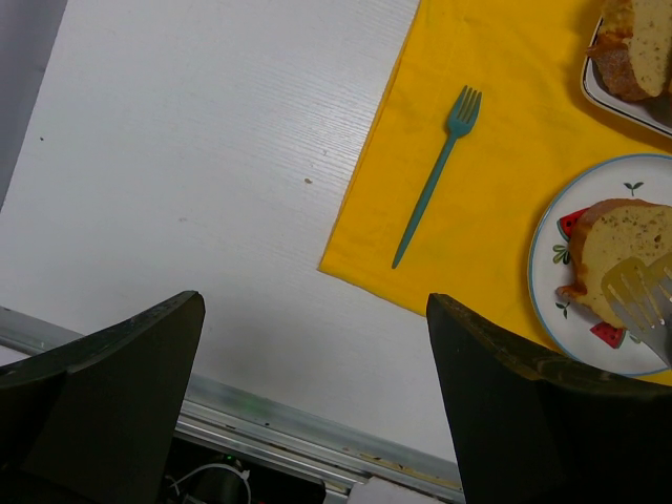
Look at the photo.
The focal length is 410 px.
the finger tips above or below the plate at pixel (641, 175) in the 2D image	Below.
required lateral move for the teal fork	Right.
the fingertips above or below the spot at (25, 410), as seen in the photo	Above.
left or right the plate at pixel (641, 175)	Right.
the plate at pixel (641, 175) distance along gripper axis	21.6 cm.
